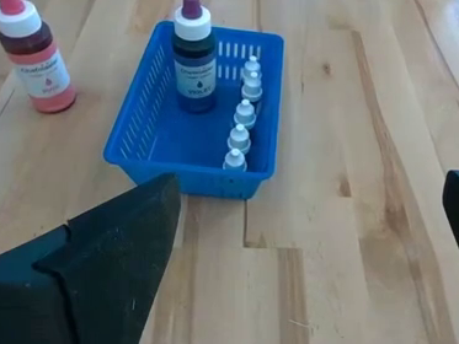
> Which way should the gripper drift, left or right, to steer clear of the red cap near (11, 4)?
Right
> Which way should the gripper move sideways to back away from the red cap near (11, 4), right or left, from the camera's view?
Right
